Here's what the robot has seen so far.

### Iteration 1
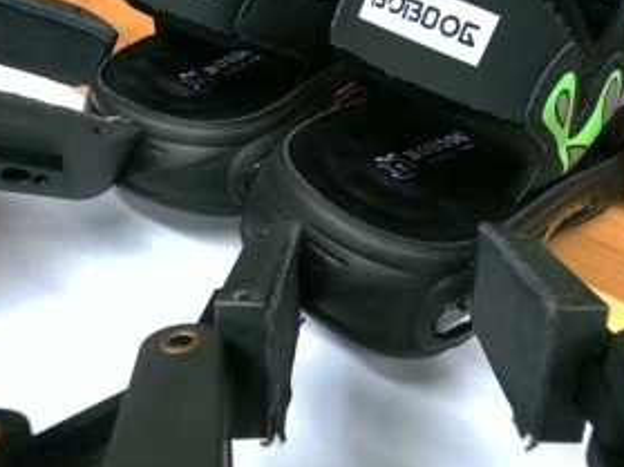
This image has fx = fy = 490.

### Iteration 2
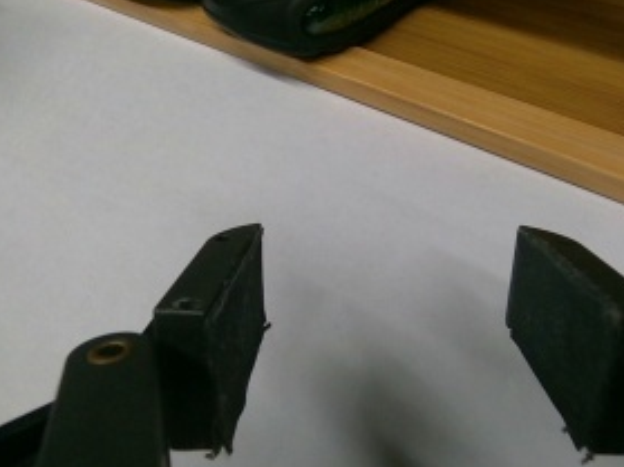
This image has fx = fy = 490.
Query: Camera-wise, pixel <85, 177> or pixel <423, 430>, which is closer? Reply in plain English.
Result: In this photo, of pixel <85, 177> and pixel <423, 430>, the one closer to the camera is pixel <423, 430>.
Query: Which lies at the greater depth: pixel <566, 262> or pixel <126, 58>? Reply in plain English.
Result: Comparing pixel <566, 262> with pixel <126, 58>, the object at greater depth is pixel <126, 58>.
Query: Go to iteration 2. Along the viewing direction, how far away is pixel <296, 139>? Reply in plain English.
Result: The z-distance from the camera to pixel <296, 139> is 18.4 cm.
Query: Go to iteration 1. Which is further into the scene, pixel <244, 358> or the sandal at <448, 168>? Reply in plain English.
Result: Comparing pixel <244, 358> with the sandal at <448, 168>, the object at greater depth is the sandal at <448, 168>.
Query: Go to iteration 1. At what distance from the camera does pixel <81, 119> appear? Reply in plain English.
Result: In camera coordinates, pixel <81, 119> has a depth of 12.1 cm.
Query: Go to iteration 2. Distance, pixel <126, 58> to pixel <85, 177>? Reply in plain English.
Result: Going straight from pixel <126, 58> to pixel <85, 177> covers 7.2 cm.
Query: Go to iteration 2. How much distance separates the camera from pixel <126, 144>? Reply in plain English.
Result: Seen from the camera, pixel <126, 144> lies at a depth of 19.3 cm.
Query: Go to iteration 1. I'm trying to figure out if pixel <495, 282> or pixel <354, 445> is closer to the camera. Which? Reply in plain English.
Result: Pixel <495, 282> and pixel <354, 445> differ in depth, and the closer of them is pixel <495, 282>.
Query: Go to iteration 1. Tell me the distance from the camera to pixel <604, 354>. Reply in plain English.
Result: The distance from the camera to pixel <604, 354> comes out to 6.4 cm.
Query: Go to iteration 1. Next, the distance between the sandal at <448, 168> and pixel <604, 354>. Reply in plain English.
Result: Going straight from the sandal at <448, 168> to pixel <604, 354> covers 5.7 cm.
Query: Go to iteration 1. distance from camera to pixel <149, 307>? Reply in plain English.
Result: Pixel <149, 307> sits 15.5 cm from the camera.
